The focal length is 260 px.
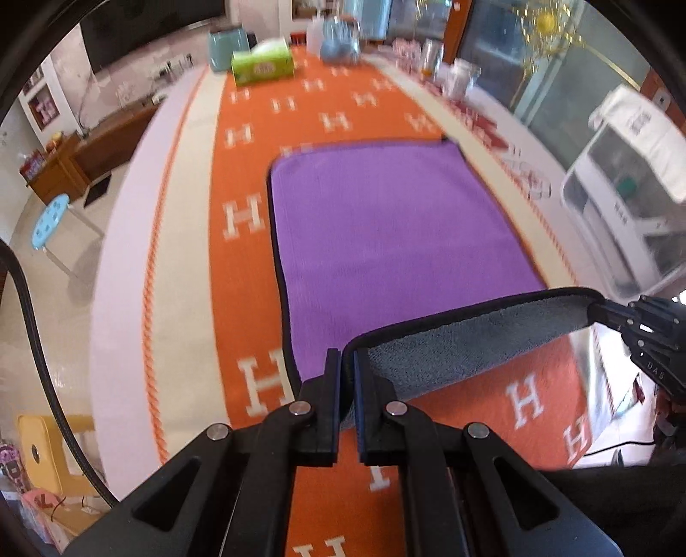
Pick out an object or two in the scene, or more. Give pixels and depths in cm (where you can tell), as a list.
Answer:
- purple towel [386, 232]: 26.7 cm
- orange H-patterned tablecloth [240, 129]: 34.3 cm
- white appliance [630, 189]
- blue stool [49, 221]

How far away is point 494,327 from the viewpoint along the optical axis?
136mm

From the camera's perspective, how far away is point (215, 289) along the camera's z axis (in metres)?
0.232

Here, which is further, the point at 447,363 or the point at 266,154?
the point at 266,154

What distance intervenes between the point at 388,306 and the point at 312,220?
11.7 cm

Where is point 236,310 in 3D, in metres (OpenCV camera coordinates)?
(-0.096, 0.019, 0.226)

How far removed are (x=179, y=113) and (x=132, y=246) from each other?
0.351 m

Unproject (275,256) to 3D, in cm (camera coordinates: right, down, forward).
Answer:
(-6.4, -3.3, 24.9)

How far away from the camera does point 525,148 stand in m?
0.413

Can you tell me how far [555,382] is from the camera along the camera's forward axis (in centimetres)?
21.4

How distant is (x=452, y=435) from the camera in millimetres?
65

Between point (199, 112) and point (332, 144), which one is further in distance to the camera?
point (199, 112)

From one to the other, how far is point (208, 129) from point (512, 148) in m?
0.582

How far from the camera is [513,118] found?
48.5 cm

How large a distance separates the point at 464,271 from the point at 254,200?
0.804 ft

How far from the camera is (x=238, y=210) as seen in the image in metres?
0.272

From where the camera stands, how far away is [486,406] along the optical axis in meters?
0.204

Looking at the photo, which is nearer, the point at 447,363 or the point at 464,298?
the point at 447,363
